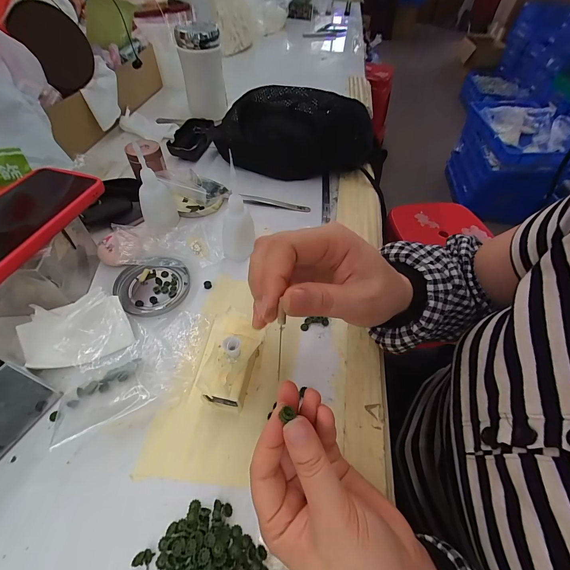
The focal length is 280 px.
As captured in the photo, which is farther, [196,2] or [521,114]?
[521,114]

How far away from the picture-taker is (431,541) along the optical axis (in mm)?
190

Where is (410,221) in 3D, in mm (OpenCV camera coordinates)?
(398, -201, 901)

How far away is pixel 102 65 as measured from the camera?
1.554 ft

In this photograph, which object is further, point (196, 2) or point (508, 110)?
point (508, 110)

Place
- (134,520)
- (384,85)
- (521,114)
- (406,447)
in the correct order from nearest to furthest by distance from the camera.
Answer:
(134,520) → (406,447) → (521,114) → (384,85)

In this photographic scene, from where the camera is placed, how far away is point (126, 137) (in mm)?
519

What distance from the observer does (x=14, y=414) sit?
211 mm

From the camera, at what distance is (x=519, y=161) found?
1.41 m

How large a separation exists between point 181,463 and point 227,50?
1.08 metres

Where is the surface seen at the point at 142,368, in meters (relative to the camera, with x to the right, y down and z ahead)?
(-0.133, 0.078, 0.256)

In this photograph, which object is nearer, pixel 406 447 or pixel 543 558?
pixel 543 558

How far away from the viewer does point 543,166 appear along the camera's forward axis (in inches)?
55.56

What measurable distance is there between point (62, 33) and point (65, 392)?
0.52 m

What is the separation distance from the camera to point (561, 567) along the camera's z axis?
0.15 metres

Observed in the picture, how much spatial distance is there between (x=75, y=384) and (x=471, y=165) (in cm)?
194.0

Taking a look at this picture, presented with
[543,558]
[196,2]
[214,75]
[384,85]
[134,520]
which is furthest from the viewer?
[384,85]

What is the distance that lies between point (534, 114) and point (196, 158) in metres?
1.93

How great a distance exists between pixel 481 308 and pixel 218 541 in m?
0.32

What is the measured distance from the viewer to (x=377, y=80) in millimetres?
1777

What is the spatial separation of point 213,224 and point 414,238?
0.72 metres

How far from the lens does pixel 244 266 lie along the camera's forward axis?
0.34 metres

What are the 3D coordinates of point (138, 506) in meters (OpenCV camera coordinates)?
(-0.107, 0.162, 0.201)
